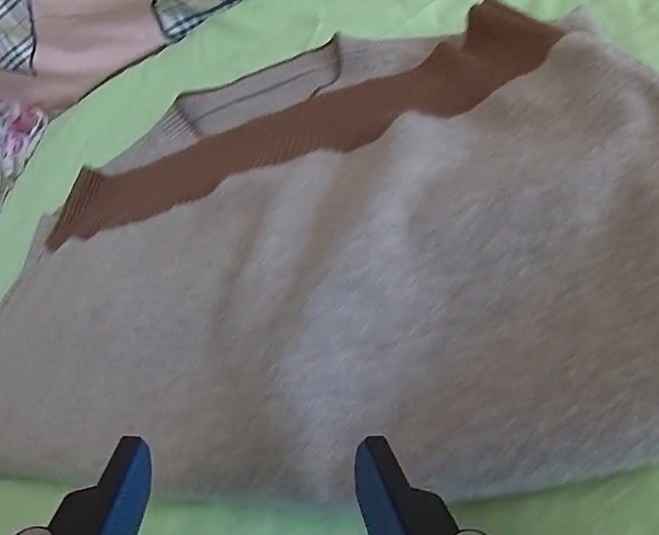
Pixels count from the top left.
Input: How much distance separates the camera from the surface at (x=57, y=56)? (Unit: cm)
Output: ~60.5 centimetres
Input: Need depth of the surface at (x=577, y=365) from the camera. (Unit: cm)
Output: ~14.5 centimetres
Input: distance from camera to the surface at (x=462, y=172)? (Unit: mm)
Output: ~211 millimetres
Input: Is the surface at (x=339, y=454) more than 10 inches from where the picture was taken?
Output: No
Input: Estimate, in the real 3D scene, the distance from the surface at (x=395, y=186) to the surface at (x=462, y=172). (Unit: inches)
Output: ~1.2 inches
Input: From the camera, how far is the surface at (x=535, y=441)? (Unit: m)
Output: ~0.139 metres
